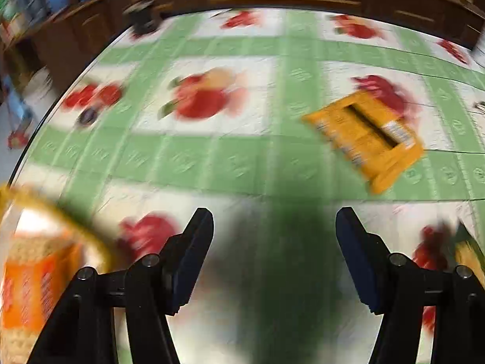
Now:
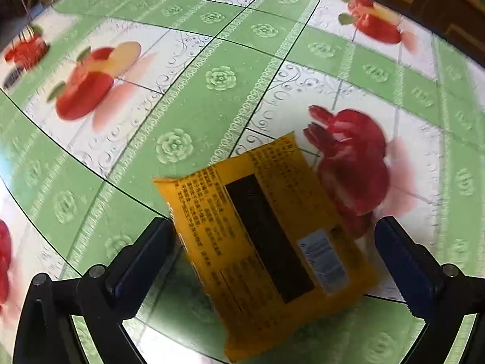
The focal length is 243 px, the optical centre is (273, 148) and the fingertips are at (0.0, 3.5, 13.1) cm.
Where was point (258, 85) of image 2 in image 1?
[321, 74]
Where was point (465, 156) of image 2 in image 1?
[438, 82]
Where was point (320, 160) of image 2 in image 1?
[372, 98]
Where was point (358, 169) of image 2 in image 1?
[388, 98]
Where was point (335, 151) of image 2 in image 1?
[375, 93]
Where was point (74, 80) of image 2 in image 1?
[183, 98]
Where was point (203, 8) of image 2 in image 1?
[253, 41]
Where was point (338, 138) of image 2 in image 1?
[373, 88]
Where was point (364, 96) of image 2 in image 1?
[372, 68]
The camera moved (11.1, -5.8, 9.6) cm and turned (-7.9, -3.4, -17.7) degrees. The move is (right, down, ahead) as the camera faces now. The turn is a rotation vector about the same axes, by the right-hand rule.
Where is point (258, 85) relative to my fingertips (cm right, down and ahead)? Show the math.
Same point in image 1: (321, 74)
Lens distortion: small
With the camera's turn undone = (321, 74) rotated by (7.9, 3.4, 17.7) degrees = (366, 57)
Disparity in x = 366 - 258 = 108 px
Pixels from centre = 366 - 273 = 93 px
Depth = (focal length * move right - pixels from centre * move ahead) / disparity = (243 * 11.1 - 93 * 9.6) / 108 = (2697.3 - 892.8) / 108 = 1804.5 / 108 = 16.7 cm
Right of the camera ≈ -1.1 cm
Down from the camera ≈ -4.5 cm
Offset = (right, down, depth) - fingertips = (-1.1, -4.5, 16.7) - (0.0, 3.5, 13.1) = (-1.1, -8.0, 3.6) cm
Is that point where the fingertips would close? no
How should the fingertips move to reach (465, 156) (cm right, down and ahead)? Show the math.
Same point in image 1: (438, 82)
Lens distortion: too large to triangulate
Depth by eye ≈ 15.4 cm
Right of the camera ≈ 15.9 cm
Down from the camera ≈ 0.6 cm
Offset = (right, down, depth) - fingertips = (15.9, 0.6, 15.4) - (0.0, 3.5, 13.1) = (15.9, -2.9, 2.3) cm
Is that point where the fingertips would close? no
